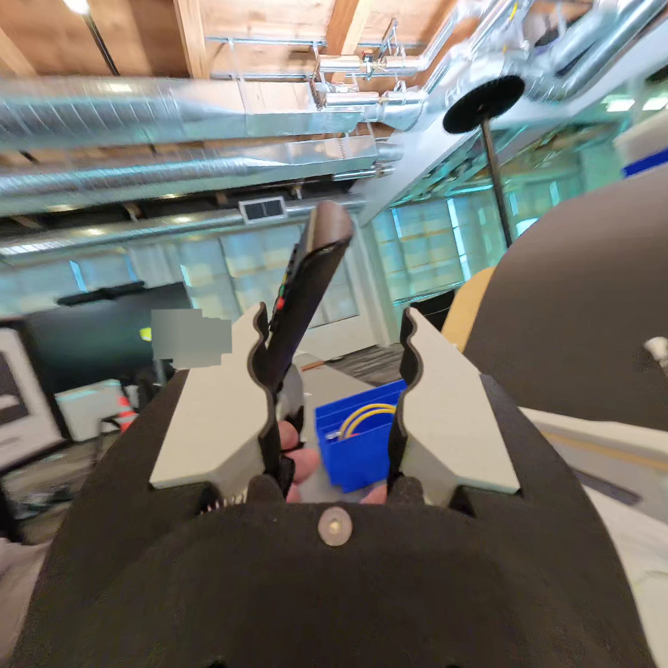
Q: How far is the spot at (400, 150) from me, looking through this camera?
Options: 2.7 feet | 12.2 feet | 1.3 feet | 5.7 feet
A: 12.2 feet
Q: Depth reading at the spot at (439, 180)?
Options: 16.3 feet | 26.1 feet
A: 16.3 feet
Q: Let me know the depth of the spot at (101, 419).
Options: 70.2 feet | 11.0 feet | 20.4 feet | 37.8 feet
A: 11.0 feet
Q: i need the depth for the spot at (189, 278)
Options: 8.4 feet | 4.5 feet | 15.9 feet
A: 15.9 feet
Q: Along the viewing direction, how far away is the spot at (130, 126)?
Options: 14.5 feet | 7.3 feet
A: 7.3 feet
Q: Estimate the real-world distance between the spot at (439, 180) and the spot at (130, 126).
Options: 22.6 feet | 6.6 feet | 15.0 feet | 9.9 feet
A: 15.0 feet
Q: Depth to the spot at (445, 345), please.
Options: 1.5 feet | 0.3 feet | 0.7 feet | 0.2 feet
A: 0.3 feet
